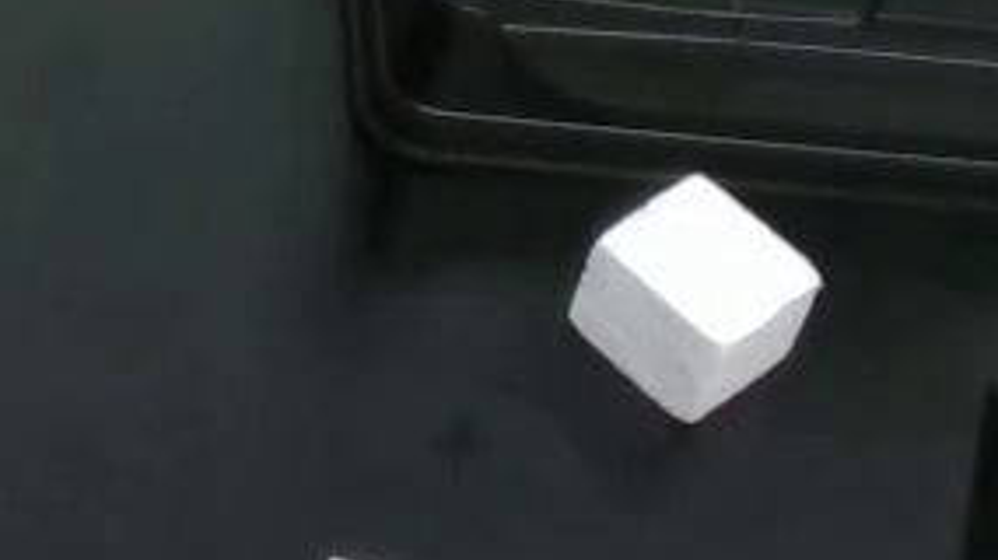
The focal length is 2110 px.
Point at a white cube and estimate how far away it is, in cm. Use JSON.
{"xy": [691, 295], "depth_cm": 43.5}
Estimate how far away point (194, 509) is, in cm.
40.6
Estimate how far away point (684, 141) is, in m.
0.49
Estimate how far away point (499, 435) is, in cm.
43.1
